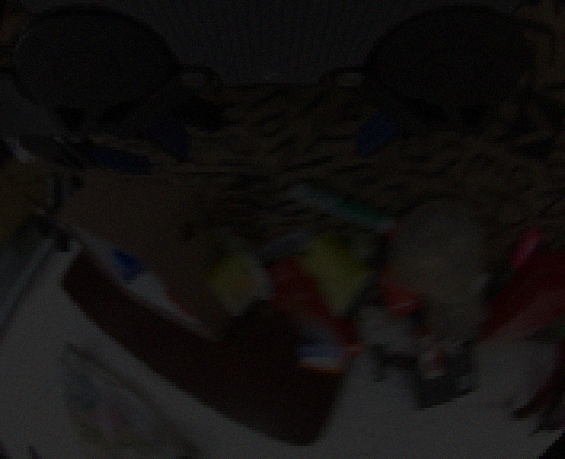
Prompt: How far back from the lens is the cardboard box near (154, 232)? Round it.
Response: around 28cm

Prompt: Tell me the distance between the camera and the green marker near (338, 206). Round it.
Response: around 24cm

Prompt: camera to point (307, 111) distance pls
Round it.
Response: around 19cm

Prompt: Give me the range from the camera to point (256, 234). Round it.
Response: around 34cm

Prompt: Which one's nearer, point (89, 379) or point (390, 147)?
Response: point (390, 147)

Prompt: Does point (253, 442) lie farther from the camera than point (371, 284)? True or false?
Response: true

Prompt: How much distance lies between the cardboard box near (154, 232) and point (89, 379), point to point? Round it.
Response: around 47cm

